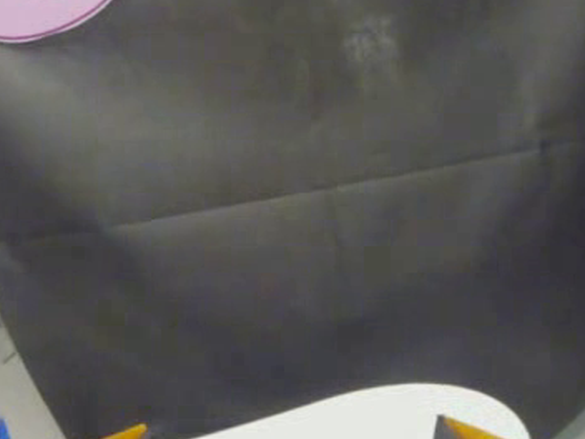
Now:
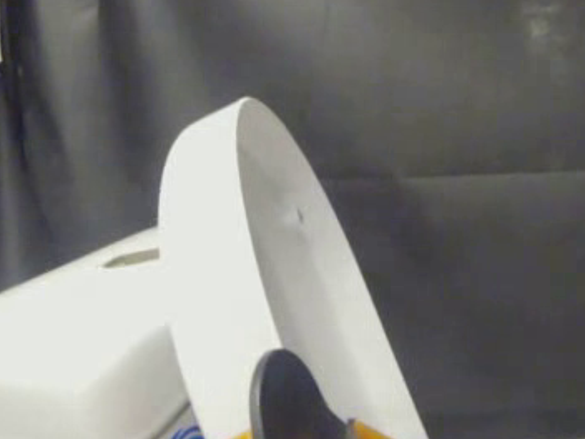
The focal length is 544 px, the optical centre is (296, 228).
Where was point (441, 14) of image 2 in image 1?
[125, 77]
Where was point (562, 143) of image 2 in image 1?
[252, 176]
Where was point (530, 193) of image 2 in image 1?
[229, 225]
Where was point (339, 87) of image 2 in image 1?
[47, 155]
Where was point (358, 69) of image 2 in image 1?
[60, 137]
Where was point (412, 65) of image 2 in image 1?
[105, 127]
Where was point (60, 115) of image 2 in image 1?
out of view
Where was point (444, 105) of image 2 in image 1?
[136, 158]
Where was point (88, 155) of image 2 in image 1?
out of view
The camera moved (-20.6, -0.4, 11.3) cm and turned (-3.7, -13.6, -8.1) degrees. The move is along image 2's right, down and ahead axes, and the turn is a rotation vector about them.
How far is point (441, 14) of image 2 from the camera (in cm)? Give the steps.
Same point in image 1: (125, 77)
Lens distortion: too large to triangulate
Depth ≈ 60.8 cm
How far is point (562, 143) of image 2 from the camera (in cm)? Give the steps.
Same point in image 1: (252, 176)
Lens distortion: too large to triangulate
Depth ≈ 62.9 cm
